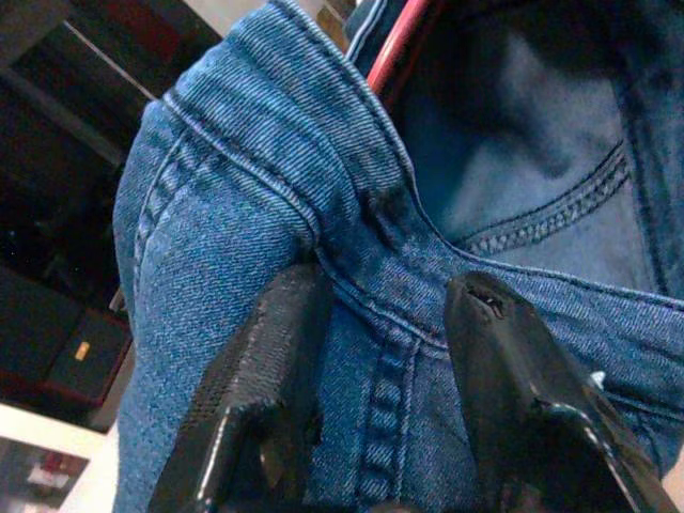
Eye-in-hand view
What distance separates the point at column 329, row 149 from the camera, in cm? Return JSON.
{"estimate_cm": 10.1}
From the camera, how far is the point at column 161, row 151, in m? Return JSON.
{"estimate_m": 0.104}
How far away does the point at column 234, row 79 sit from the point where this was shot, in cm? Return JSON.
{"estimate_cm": 10.1}
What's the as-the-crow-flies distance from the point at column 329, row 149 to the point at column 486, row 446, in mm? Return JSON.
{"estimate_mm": 69}
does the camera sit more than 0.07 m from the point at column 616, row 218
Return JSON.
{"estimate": true}
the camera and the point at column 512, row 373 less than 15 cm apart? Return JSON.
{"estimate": true}
